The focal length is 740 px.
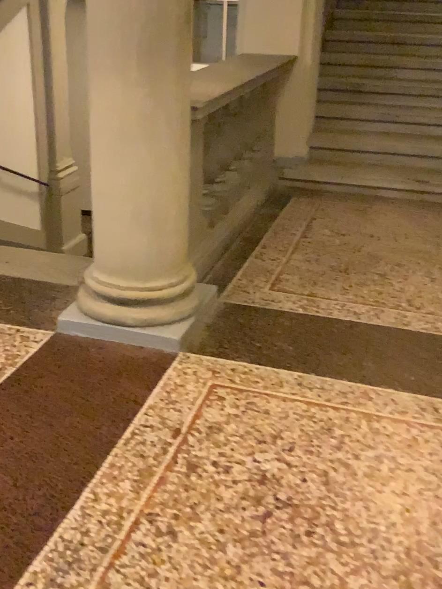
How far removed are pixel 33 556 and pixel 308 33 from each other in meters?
3.87

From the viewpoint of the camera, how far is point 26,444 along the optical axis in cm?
232

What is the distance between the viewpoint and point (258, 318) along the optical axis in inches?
125

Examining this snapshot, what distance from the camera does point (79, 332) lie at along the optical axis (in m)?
2.97

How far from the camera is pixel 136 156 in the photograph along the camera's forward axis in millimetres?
2707

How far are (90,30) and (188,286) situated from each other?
1.04m

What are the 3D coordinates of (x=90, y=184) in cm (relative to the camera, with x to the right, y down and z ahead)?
(-49, -41, 278)

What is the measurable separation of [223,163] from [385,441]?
197 centimetres

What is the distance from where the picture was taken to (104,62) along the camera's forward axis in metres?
2.57

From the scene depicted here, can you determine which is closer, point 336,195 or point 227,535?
point 227,535

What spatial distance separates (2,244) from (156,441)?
1852 mm

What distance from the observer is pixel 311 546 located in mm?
1968

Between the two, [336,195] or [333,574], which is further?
[336,195]

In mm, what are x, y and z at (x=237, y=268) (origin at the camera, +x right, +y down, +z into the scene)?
(83, -126, 3667)

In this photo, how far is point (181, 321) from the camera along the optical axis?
116 inches

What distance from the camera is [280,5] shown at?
15.3 ft

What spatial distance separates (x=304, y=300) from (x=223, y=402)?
93 centimetres

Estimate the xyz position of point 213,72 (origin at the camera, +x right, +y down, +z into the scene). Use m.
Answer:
(-0.04, -1.10, 3.61)

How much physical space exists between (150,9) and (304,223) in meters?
2.08

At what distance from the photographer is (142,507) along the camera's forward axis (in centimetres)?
208
